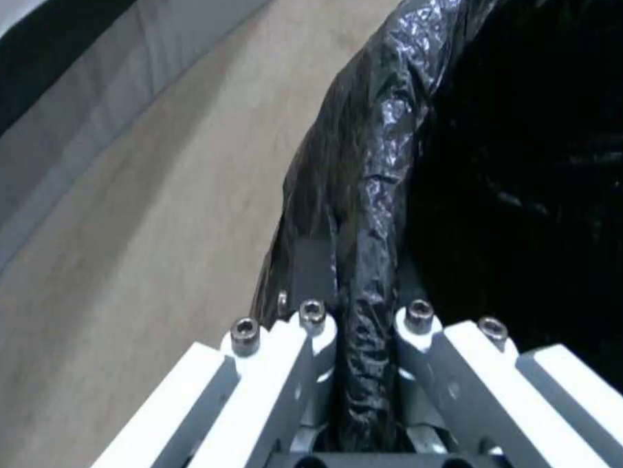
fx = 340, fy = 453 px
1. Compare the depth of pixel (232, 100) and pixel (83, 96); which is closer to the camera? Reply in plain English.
Between pixel (232, 100) and pixel (83, 96), the one more in the foreground is pixel (83, 96).
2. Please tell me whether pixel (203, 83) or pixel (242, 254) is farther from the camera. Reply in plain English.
Seen from the camera, of pixel (203, 83) and pixel (242, 254) the further one is pixel (203, 83).
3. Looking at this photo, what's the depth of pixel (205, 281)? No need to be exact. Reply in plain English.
Relative to the camera, pixel (205, 281) sits at a depth of 51 centimetres.
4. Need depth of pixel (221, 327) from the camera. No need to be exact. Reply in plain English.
Pixel (221, 327) sits 48 centimetres from the camera.
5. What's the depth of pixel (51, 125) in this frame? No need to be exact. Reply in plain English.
Pixel (51, 125) lies at roughly 48 centimetres from the camera.
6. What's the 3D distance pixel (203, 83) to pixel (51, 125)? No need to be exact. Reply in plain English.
In the real scene, pixel (203, 83) and pixel (51, 125) are separated by 29 centimetres, point to point.
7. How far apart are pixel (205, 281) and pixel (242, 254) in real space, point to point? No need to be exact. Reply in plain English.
The estimated distance from pixel (242, 254) to pixel (205, 281) is 7 centimetres.
